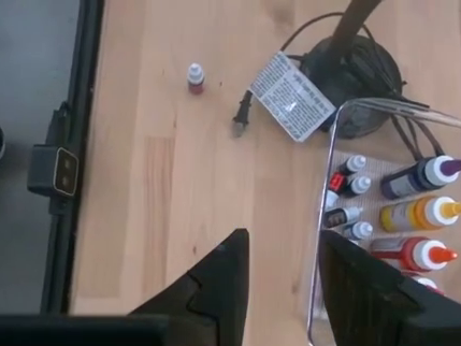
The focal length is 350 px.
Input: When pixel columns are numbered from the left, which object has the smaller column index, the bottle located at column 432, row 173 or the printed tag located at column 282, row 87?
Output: the printed tag
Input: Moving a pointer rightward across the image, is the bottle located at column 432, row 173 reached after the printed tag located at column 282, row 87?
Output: yes
